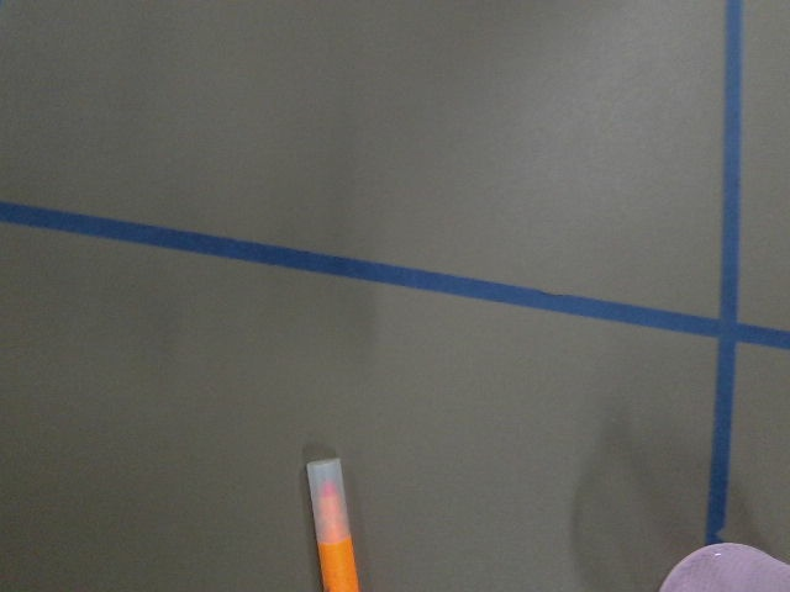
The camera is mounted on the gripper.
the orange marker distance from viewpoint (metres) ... 0.27
